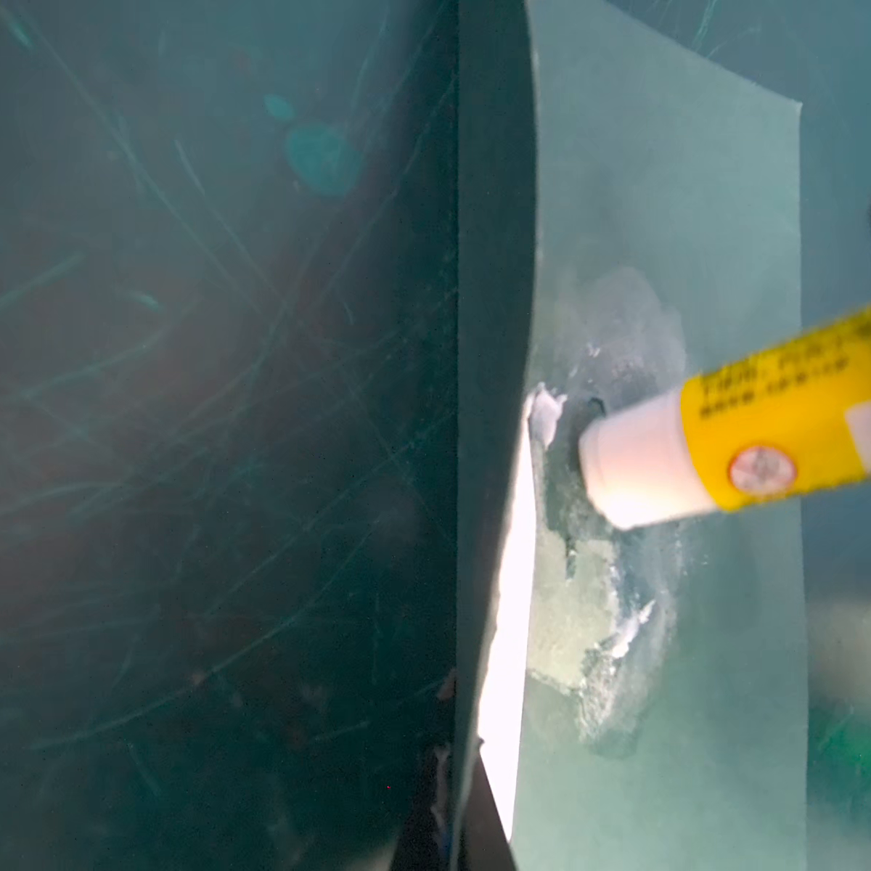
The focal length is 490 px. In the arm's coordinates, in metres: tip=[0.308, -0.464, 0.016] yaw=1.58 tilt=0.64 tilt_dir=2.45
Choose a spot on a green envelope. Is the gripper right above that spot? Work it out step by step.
Green envelope: at (706, 189)
Spot straight below the gripper: (452, 739)
Offset right in the picture: about 0.071 m
Offset up in the picture: about 0.116 m
Picture right, in the arm's axes = (cos(yaw), sin(yaw)) = (cos(1.58), sin(1.58)) = (-0.009, 1.000)
Picture up, in the arm's axes = (-sin(yaw), cos(yaw)) = (-1.000, -0.009)
Move = offset right * picture right + offset up * picture up = 0.071 * (-0.009, 1.000) + 0.116 * (-1.000, -0.009) = (-0.117, 0.070) m
Goal = tip + move = (0.308, -0.464) + (-0.117, 0.070) = (0.191, -0.394) m
Length of the move = sqrt((-0.117)^2 + 0.070^2) = 0.136 m
Lined up (within 0.02 m)? 0.136 >= 0.02, so no
